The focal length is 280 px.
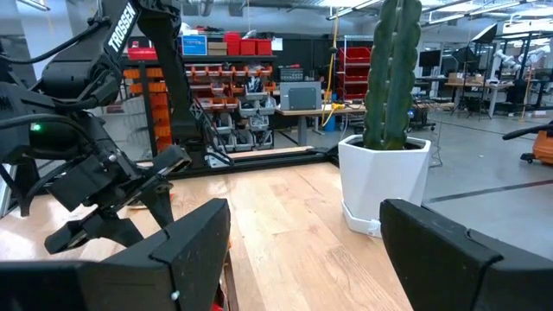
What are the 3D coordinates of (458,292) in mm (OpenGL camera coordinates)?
(43, -32, -65)

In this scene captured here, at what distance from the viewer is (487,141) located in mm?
4005

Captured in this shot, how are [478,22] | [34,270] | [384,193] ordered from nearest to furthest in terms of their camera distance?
[34,270] → [384,193] → [478,22]

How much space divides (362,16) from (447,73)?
174.1 cm

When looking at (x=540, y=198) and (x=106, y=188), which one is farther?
(x=540, y=198)

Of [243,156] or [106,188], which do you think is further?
[243,156]

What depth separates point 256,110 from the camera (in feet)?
7.398

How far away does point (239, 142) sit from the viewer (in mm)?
2409

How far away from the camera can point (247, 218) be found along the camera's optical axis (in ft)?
1.648

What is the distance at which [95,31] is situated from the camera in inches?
14.84

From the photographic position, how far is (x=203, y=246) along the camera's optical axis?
76 millimetres

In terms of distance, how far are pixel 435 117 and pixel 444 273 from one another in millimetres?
5851

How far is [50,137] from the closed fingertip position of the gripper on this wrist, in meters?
0.301

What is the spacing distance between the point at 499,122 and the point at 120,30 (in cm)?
645.8

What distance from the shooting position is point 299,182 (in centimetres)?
65.5

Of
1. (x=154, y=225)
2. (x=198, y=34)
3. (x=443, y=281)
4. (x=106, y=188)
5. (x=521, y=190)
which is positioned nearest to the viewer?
(x=443, y=281)

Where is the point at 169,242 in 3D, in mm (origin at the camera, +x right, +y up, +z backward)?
(-26, -21, -67)

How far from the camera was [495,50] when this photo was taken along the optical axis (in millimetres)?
4610

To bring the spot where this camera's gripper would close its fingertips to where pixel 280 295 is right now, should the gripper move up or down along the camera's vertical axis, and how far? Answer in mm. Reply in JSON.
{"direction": "down", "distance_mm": 145}

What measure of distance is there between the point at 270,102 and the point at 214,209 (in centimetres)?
227.2

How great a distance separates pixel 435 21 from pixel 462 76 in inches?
40.67

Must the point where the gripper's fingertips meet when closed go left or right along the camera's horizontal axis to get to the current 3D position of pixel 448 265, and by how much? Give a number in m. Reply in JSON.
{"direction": "right", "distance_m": 0.032}

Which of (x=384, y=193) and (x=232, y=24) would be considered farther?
(x=232, y=24)

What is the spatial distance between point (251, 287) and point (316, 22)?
5.121 meters

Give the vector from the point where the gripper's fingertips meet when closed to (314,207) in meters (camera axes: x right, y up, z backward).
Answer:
(0.060, -0.079, -0.426)

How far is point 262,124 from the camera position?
2319 mm

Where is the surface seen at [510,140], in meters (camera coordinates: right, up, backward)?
(3.416, 0.242, -4.051)
